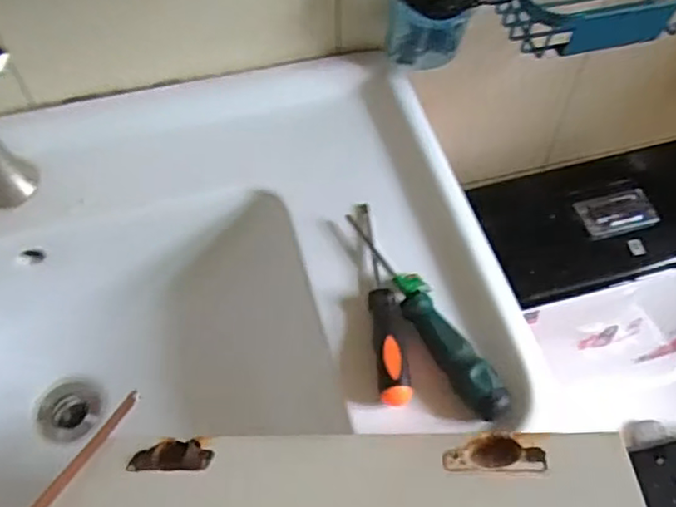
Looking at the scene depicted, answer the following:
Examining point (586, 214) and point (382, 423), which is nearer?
point (382, 423)

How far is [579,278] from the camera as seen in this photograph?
0.666 meters

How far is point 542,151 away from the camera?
0.880 metres

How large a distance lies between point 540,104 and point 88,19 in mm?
523

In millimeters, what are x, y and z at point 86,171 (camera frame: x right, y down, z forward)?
(-230, -75, 597)

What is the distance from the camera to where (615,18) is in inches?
21.91

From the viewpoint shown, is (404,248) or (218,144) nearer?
(404,248)

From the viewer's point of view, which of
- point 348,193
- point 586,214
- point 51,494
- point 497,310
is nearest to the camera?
point 51,494

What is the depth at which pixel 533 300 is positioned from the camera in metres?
0.645

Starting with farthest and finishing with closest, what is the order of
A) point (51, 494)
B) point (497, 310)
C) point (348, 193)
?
point (348, 193) → point (497, 310) → point (51, 494)

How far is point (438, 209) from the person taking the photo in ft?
1.858

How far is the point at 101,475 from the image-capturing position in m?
0.454

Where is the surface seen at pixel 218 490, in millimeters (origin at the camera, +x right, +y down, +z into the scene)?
(-81, 161, 444)

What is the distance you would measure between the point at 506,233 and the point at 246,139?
0.288 metres

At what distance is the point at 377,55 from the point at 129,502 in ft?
1.505

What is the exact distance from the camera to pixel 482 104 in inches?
30.37

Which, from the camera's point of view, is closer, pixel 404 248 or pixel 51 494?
pixel 51 494

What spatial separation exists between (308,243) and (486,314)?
16.0cm

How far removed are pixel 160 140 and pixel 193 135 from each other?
3.1 cm

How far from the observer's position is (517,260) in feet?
2.204

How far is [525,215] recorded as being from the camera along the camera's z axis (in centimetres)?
70.6

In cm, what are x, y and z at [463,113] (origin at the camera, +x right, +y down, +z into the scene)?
(14.8, -16.5, 77.1)

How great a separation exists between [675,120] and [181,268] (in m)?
0.707
